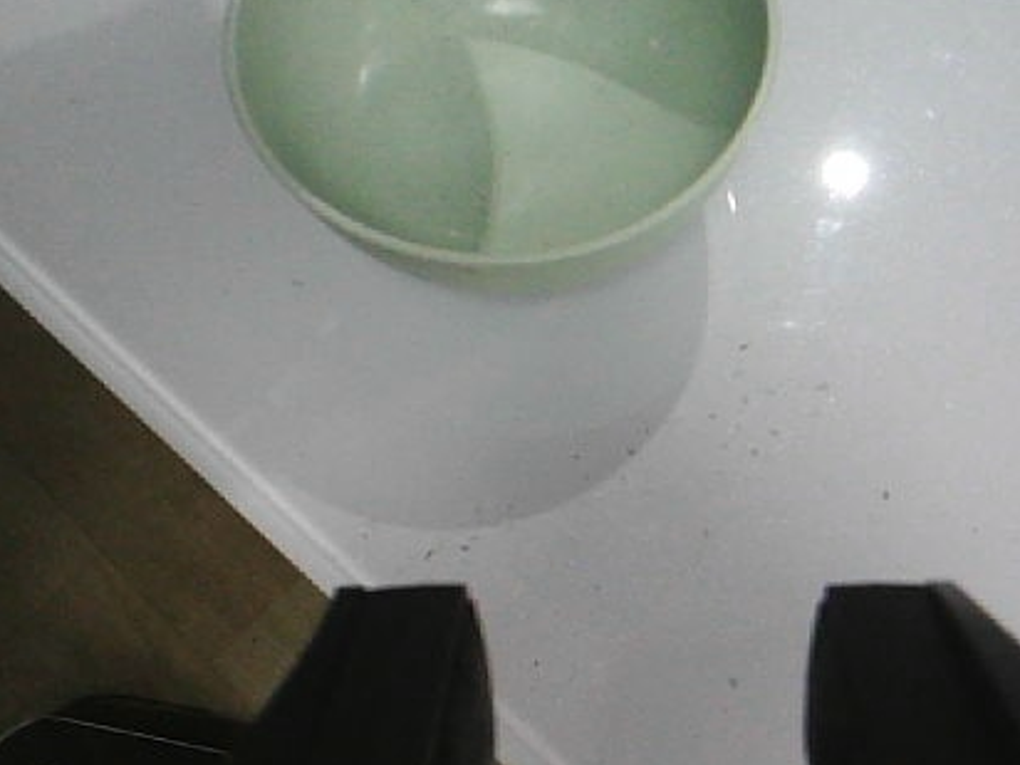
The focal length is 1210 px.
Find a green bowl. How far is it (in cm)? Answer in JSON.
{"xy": [498, 40], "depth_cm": 34.3}
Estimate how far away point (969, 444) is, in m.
0.31
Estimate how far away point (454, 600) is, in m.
0.10
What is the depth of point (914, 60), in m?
0.36
